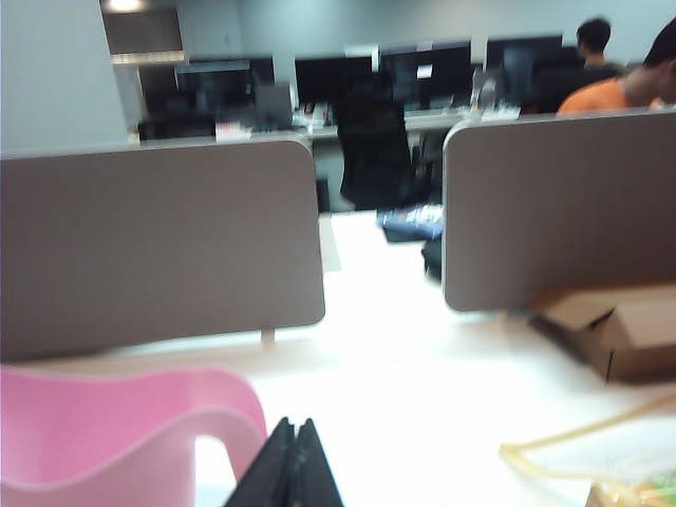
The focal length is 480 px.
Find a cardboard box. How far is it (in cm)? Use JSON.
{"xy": [620, 327], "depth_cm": 62.0}
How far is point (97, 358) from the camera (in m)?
0.800
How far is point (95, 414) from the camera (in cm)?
41.5
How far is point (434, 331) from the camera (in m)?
0.822
